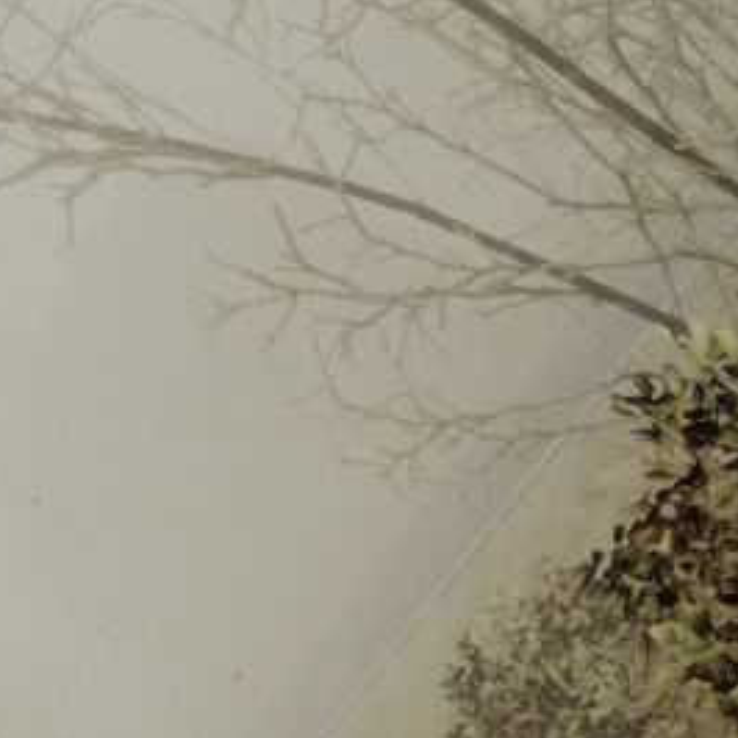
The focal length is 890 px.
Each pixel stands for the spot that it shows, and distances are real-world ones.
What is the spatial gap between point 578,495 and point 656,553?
10422 millimetres

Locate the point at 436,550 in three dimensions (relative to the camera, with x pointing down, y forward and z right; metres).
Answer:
(3.92, 20.60, 1.44)

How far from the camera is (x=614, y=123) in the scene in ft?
19.7

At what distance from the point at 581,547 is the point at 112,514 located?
29414 mm

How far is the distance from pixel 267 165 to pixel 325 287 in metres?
25.7

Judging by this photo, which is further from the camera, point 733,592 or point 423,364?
point 423,364

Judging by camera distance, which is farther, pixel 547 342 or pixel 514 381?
pixel 514 381

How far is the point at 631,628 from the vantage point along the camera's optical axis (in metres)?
8.25

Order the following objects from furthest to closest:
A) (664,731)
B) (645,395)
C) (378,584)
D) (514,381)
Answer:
(514,381), (378,584), (664,731), (645,395)

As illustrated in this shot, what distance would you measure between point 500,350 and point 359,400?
9412 mm

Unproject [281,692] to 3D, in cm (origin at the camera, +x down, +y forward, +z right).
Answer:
(880, 2588, -253)

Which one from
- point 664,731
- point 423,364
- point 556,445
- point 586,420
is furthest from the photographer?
point 423,364

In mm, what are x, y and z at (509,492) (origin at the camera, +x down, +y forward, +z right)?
(2392, 18742, 2790)

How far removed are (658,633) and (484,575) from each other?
39.8 ft

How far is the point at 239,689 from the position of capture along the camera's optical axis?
1239 inches

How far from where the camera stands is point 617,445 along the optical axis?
51.0ft

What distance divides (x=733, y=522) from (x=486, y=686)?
392 cm

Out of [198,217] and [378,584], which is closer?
[378,584]
